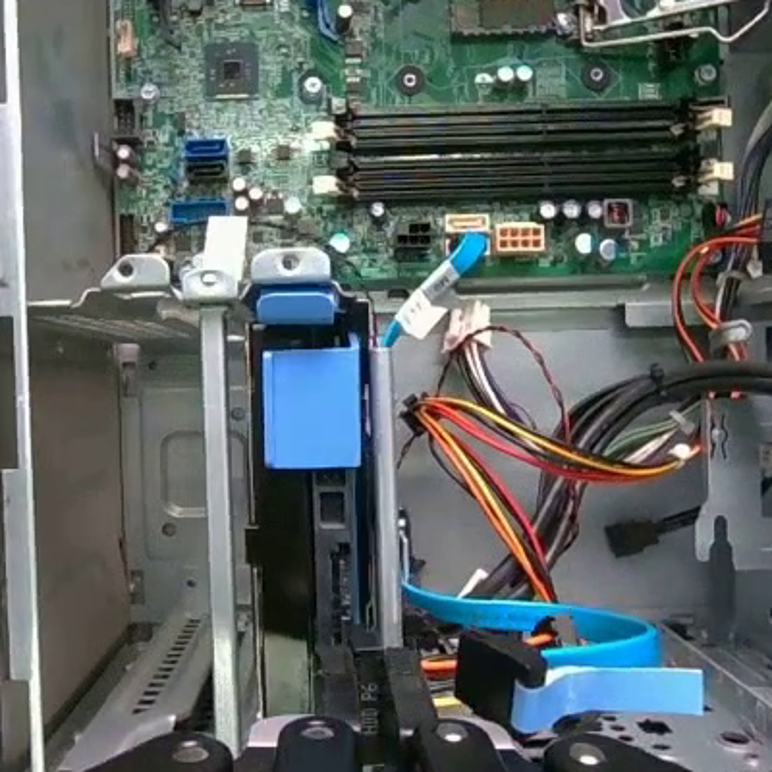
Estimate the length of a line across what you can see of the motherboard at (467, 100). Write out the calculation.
True size ≈ 23.3 cm
Edge pixels: (114, 100), (718, 100)
Size in the image = 718 - 114 = 604 px
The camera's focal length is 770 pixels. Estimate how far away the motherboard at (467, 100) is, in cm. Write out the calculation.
Distance from the camera = focal length × true size / size in the image = 770 × 23.3 / 604 = 29.7 cm
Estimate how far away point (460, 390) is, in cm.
31.2
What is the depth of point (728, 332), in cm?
27.3
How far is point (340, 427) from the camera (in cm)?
16.7
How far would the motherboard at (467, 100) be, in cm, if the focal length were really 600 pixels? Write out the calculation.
Distance from the camera = focal length × true size / size in the image = 600 × 23.3 / 604 = 23.1 cm
